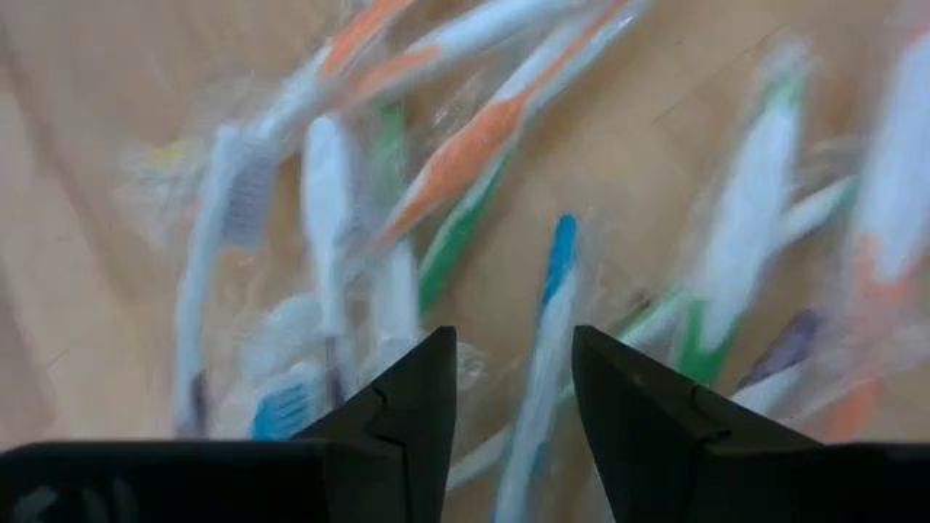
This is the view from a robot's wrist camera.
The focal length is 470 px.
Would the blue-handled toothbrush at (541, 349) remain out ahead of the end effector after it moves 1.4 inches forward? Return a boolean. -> false
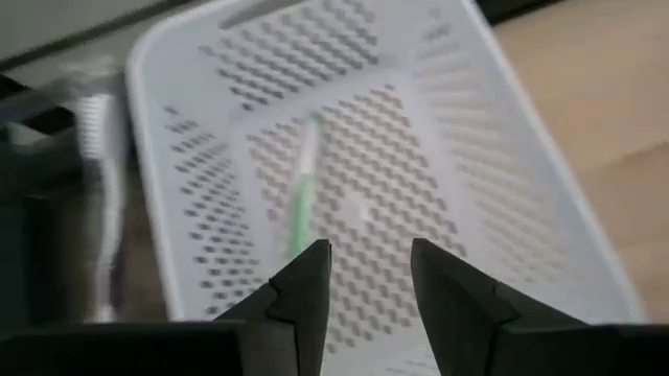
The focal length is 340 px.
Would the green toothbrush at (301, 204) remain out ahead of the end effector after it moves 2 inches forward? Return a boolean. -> true
